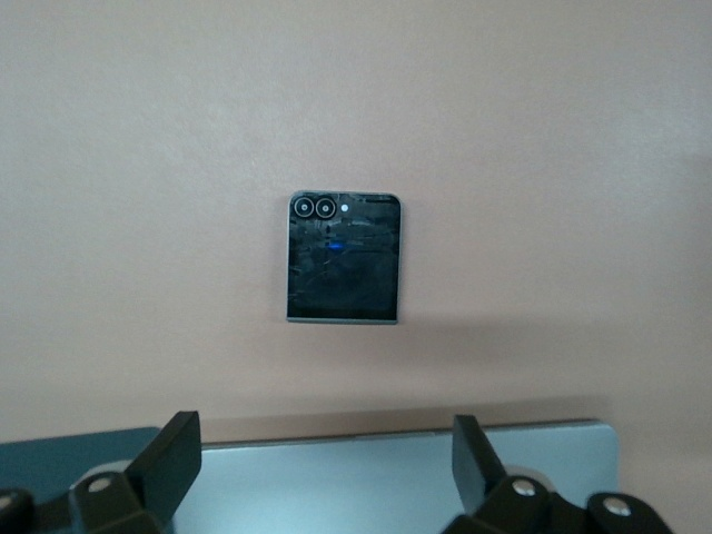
Point 605,125 lies at roughly 28.3 centimetres from the camera.
From point 61,106 to point 333,190 it is 18.3 centimetres.
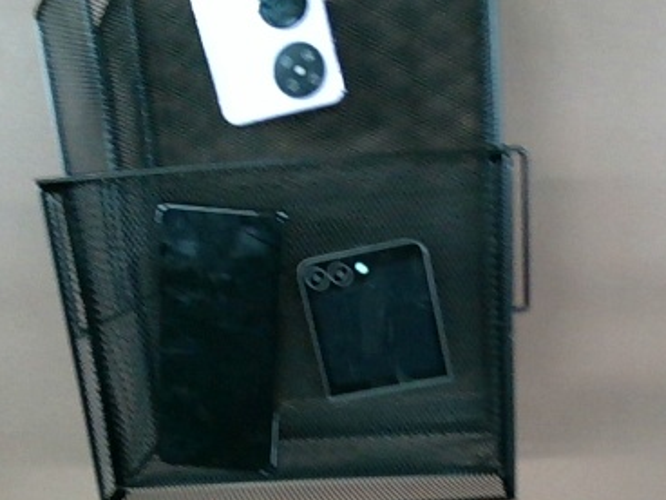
Point 198,466 lies at roughly 42.2 centimetres from the camera.
From point 20,35 to point 286,486 it is 36.9 centimetres.
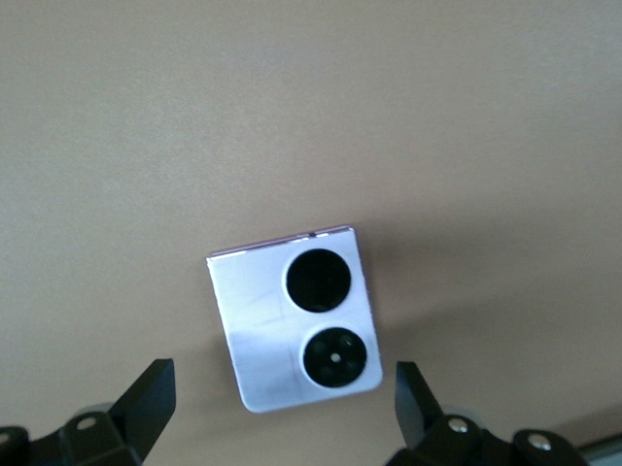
Point 167,360 lies at roughly 14.6 centimetres from the camera.
From point 158,424 to point 48,261 it is 12.3 centimetres.
